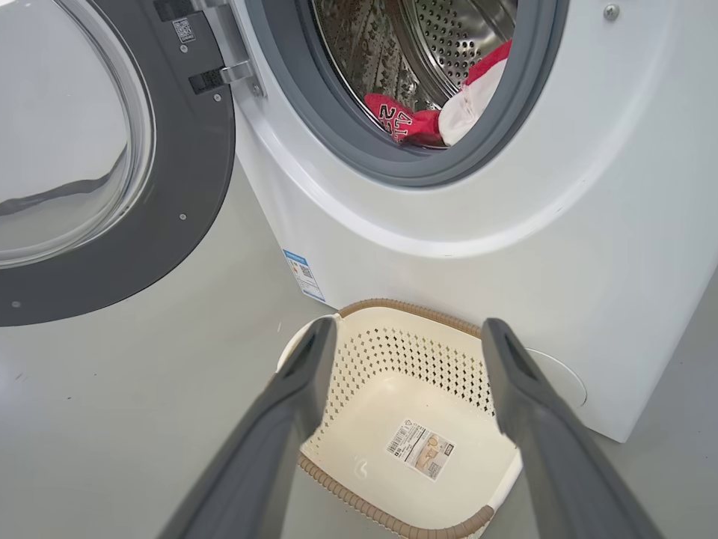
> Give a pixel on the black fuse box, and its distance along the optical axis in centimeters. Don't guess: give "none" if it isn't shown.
none
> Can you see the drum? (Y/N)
Y.
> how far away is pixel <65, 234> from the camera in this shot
41.9 cm.
